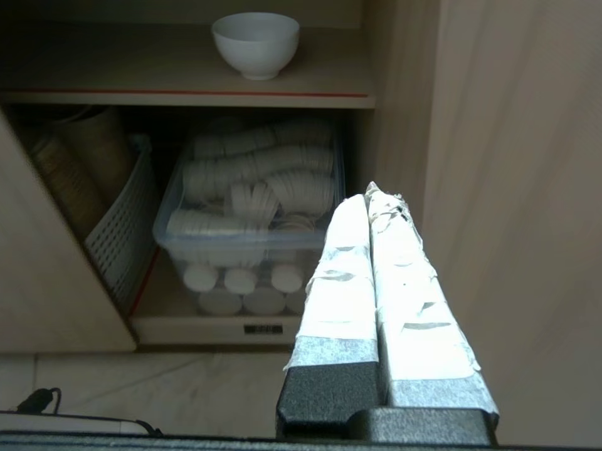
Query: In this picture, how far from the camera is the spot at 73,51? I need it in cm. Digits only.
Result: 63.6
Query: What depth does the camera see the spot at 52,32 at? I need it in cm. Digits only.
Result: 68.9
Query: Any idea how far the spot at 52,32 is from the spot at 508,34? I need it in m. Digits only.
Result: 0.742
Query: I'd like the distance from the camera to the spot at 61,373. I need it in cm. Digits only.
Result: 79.9
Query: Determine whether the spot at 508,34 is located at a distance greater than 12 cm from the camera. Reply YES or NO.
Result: YES
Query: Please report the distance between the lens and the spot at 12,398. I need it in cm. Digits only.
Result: 76.9
